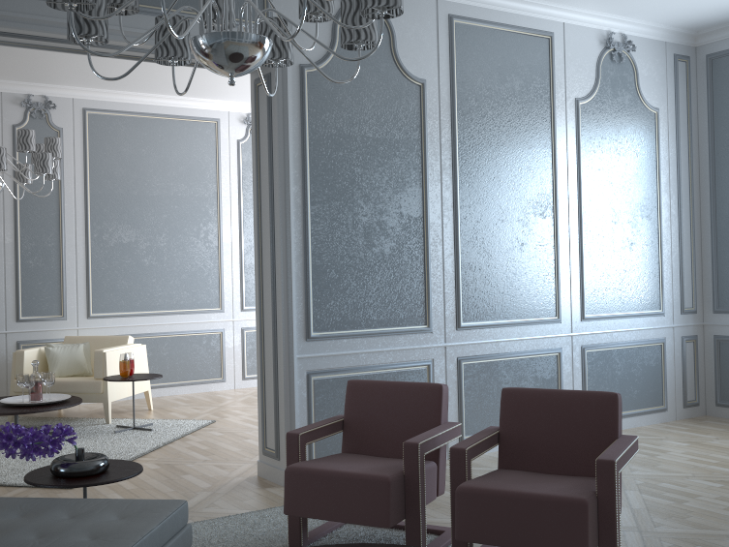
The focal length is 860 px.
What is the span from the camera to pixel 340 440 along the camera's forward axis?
457 cm

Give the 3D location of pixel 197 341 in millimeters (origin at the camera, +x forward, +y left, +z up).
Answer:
(7989, 1556, -633)

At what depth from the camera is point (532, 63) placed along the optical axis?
537 centimetres

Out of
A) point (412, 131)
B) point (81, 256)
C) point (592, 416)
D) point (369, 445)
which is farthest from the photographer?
point (81, 256)

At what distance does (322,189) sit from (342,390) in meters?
1.07

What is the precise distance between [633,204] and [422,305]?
191 centimetres

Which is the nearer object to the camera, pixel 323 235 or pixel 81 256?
pixel 323 235

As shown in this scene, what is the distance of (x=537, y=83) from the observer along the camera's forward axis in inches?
212

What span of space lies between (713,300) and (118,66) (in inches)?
188

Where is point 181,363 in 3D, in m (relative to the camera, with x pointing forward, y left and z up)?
(7.90, 1.69, -0.83)

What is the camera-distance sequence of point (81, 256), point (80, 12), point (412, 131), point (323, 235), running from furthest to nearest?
point (81, 256) → point (412, 131) → point (323, 235) → point (80, 12)

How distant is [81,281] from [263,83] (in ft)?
17.1

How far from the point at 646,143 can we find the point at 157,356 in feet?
14.9

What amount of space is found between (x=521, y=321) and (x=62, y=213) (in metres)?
4.18

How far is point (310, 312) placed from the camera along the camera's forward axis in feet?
14.6

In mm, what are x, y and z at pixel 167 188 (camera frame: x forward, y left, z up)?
(7840, 1816, 783)

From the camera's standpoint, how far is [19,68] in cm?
661

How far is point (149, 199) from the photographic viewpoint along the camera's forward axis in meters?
7.75

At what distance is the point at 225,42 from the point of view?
7.54ft

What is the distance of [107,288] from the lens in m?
7.53

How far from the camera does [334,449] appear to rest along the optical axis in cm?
455

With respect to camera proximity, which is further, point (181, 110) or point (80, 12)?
point (181, 110)
